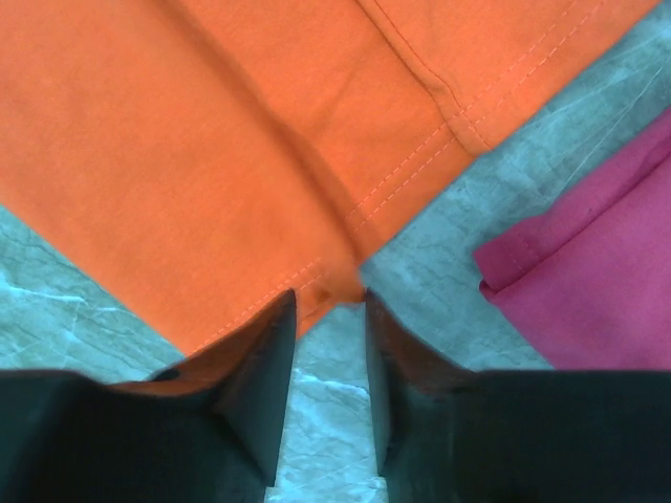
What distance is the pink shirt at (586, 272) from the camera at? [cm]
It's about 14.2cm away.
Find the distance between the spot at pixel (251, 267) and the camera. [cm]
Roughly 16.8cm.
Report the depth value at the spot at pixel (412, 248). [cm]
I'd estimate 16.9cm.
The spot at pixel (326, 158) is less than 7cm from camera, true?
No
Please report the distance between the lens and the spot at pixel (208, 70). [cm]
Close to 14.0cm.
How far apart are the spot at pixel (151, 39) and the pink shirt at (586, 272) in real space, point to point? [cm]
About 16.8cm.
